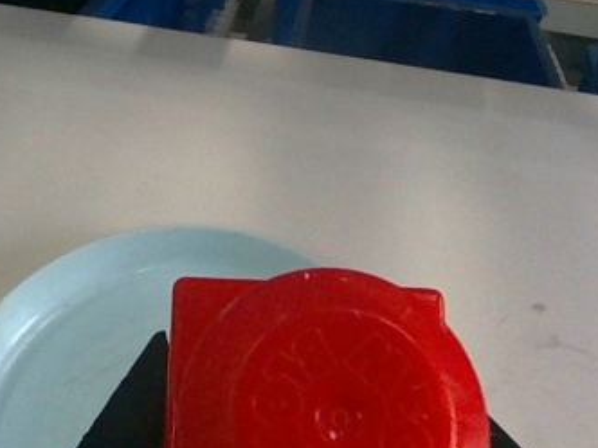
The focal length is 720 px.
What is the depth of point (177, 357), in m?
0.080
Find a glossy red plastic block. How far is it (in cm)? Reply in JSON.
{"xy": [326, 423], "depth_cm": 6.5}
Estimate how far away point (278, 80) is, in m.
0.439
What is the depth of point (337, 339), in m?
0.068
